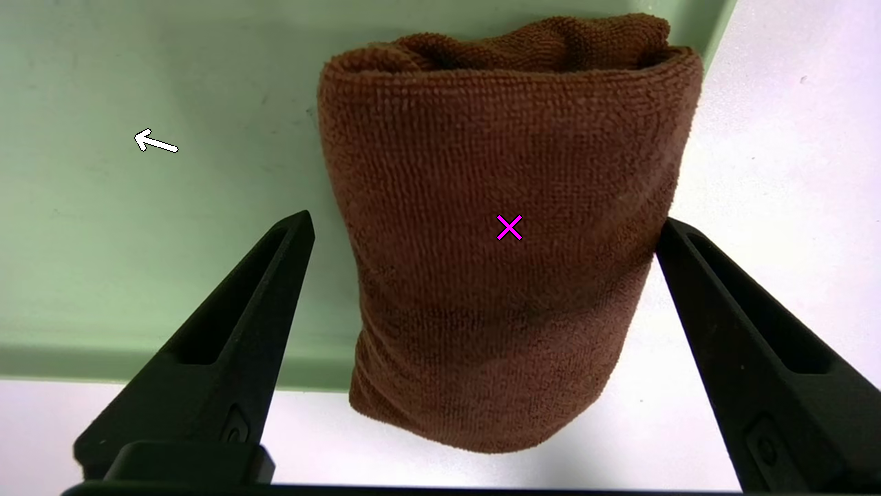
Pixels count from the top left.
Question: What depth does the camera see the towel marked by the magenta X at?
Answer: 91 millimetres

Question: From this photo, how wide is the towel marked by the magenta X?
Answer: 74 millimetres

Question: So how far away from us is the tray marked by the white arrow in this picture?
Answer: 138 millimetres

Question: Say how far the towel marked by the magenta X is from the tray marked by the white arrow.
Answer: 122 millimetres

